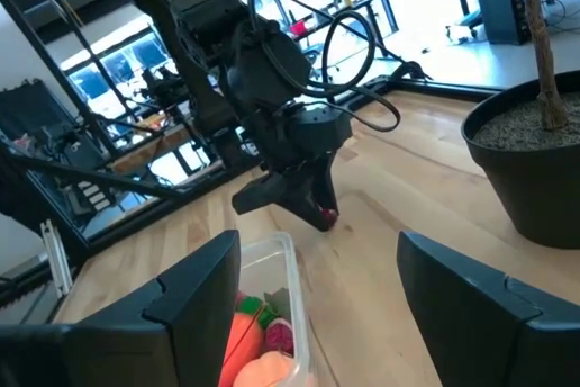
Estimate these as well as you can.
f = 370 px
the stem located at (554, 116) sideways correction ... 0.171 m right
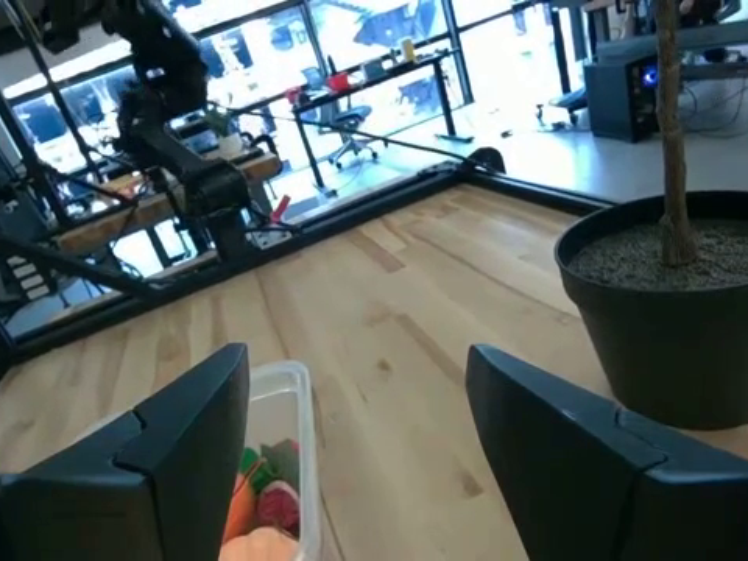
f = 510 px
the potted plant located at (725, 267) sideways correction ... 0.190 m right
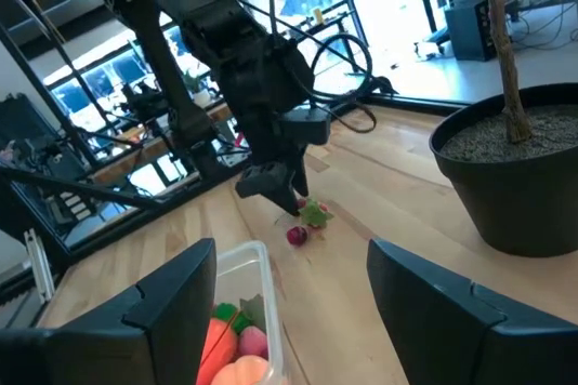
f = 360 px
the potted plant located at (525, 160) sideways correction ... 0.148 m right
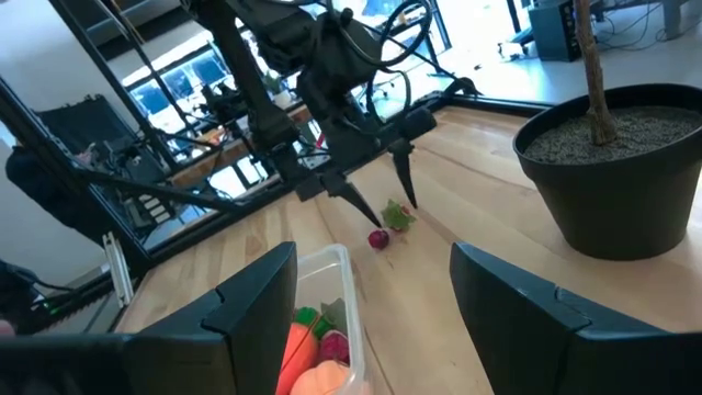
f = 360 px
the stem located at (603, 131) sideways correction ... 0.171 m right
